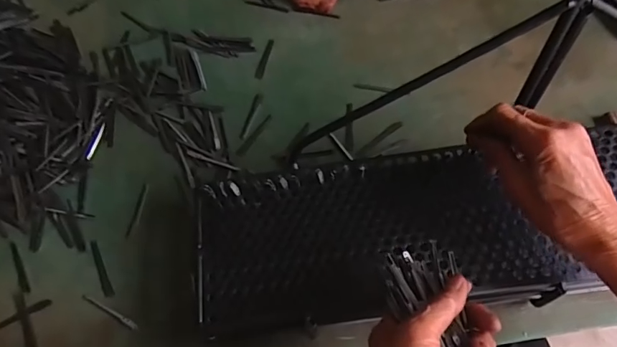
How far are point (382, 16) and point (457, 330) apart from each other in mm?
440

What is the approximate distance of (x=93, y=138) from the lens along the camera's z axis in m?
0.547

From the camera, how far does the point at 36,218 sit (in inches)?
19.67

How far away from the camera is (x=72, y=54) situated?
61.0cm

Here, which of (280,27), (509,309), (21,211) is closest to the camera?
(509,309)

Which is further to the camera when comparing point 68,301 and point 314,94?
point 314,94

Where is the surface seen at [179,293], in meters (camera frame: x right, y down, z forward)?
(-0.131, 0.122, 0.464)

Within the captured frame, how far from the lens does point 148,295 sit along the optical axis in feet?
1.515

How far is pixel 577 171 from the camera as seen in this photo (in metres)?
0.328

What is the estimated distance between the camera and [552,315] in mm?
441

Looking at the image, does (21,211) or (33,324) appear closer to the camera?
(33,324)

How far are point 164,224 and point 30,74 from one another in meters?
0.283

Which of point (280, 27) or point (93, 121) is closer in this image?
point (93, 121)

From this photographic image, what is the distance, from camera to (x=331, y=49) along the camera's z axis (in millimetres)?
602

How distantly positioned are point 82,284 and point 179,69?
28.4 centimetres

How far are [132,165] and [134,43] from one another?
0.633 feet

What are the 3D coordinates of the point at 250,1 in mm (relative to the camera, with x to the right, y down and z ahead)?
(-82, -244, 651)

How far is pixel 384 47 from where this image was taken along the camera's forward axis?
59.6 centimetres

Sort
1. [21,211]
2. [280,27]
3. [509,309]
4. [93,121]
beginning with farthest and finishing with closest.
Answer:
[280,27] > [93,121] > [21,211] > [509,309]

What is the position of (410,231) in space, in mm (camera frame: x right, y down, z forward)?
(114, 65, 514)

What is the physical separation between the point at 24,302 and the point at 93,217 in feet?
0.343

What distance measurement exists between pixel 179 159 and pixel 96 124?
11.9 centimetres

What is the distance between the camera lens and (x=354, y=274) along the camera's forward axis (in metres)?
0.496
